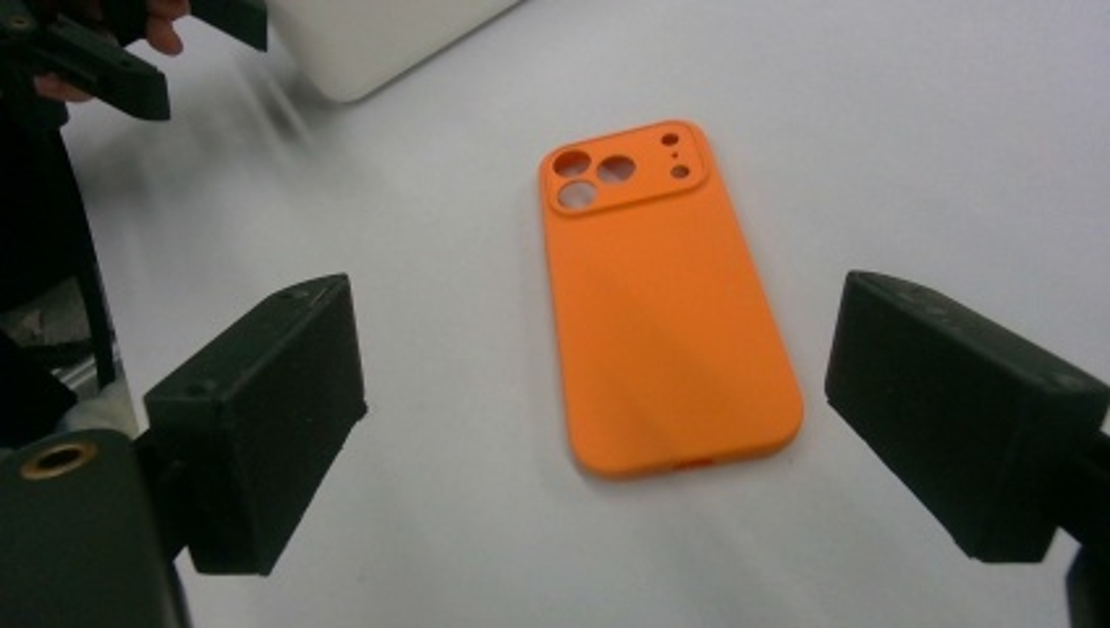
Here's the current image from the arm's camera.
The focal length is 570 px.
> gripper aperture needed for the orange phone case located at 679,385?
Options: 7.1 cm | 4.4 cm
7.1 cm
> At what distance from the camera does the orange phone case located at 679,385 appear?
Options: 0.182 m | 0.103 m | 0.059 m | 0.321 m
0.182 m
